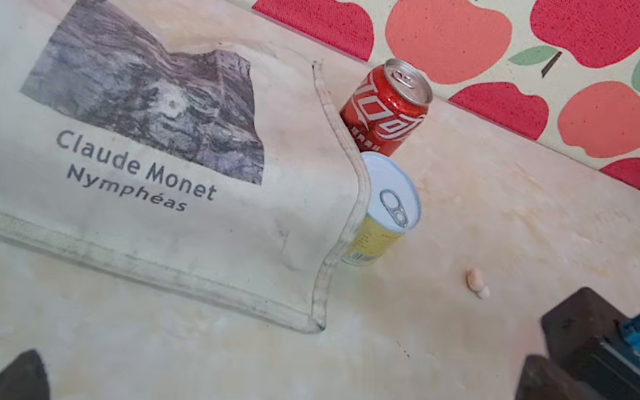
Which one's nearer, point [211, 256] or point [77, 180]? Reply in plain English.

Point [77, 180] is in front.

Measured from the camera, is point [69, 256] farther than point [381, 43]? (yes/no)

No.

what is distance of point [618, 14] to the camera
Use cm. No need to be exact. Reply in plain English.

Looks like 68 centimetres.

Estimate how far from the lens point [272, 266] is. Use cm. No need to be exact. Reply in plain English.

Maybe 38 centimetres.

Taking 130 centimetres as the threshold, is point [609, 156] beyond it from the camera? (yes/no)

No.

